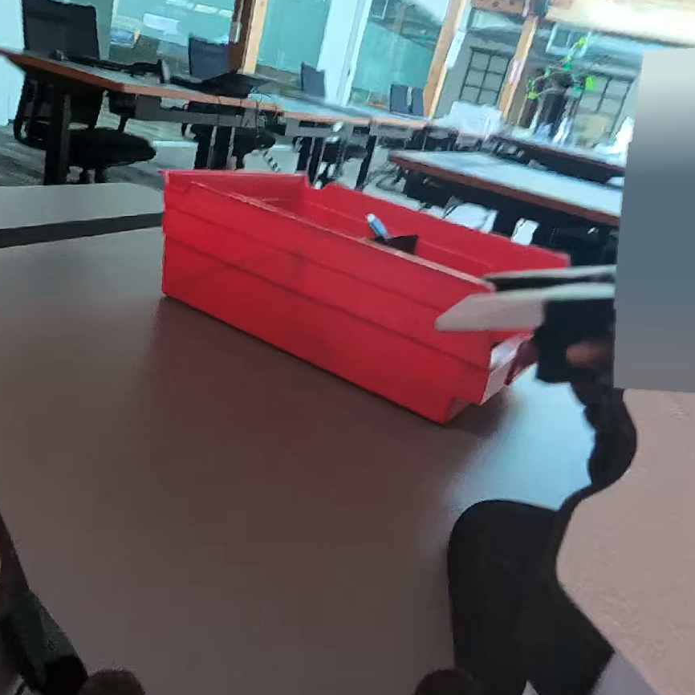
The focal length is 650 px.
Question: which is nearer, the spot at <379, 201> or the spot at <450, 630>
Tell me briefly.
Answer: Looks like the spot at <450, 630>.

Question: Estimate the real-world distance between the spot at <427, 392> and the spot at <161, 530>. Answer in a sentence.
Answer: My estimate is 8.5 inches.

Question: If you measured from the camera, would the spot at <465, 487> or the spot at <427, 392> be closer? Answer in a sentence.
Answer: I'd say the spot at <465, 487>.

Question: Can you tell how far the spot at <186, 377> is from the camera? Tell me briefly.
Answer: 16.1 inches from the camera.

